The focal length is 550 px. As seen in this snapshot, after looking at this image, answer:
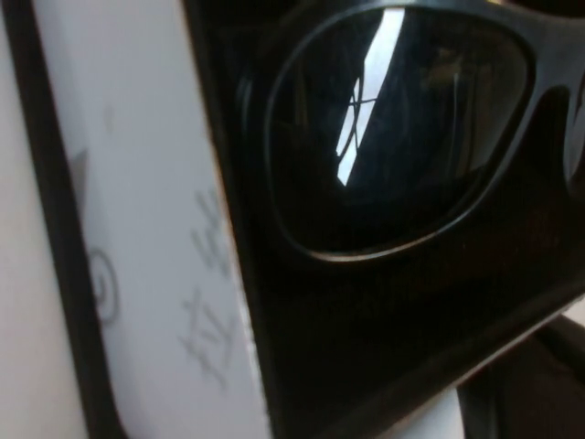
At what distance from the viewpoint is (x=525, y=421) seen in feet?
0.217

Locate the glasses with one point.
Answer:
(401, 127)

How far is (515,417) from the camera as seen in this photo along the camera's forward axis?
0.220 ft
